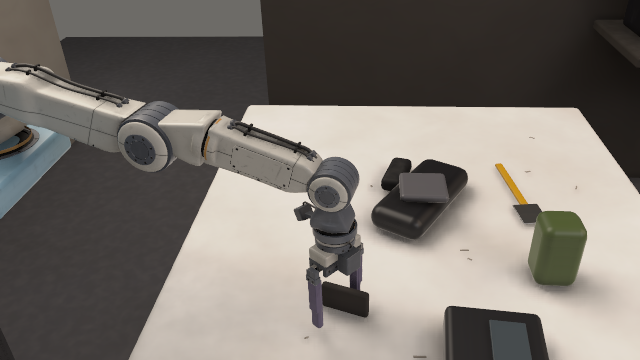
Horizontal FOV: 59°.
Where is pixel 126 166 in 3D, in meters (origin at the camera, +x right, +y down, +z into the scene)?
(-1.013, -0.071, 2.941)

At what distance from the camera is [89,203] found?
265.1 centimetres

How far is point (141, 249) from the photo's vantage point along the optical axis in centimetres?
234.1

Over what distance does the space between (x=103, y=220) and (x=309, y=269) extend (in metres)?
1.91

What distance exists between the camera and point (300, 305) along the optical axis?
3.271 ft

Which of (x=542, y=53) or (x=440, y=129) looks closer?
(x=440, y=129)

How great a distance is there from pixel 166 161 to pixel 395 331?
0.46 m

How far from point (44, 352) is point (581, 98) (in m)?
2.38

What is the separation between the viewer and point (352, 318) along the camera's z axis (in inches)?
38.06

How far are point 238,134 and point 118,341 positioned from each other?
1376mm

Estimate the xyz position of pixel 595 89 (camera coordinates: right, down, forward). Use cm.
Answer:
(122.0, -40.1, 248.9)

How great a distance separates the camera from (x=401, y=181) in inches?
47.44

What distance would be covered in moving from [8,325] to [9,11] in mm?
1479

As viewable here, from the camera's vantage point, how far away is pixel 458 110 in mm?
1668

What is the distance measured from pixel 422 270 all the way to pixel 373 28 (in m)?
1.60

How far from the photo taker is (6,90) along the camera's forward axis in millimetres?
875

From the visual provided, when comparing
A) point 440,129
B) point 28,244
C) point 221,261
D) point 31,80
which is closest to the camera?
point 31,80

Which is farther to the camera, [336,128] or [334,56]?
[334,56]

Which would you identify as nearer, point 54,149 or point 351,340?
point 351,340

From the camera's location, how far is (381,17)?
2.40m

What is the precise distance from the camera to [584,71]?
8.041ft

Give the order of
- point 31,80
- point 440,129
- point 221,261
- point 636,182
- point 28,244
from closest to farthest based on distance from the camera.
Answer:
point 31,80, point 221,261, point 440,129, point 28,244, point 636,182

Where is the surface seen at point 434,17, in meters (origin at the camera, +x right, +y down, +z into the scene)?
(0.486, -0.690, 2.386)
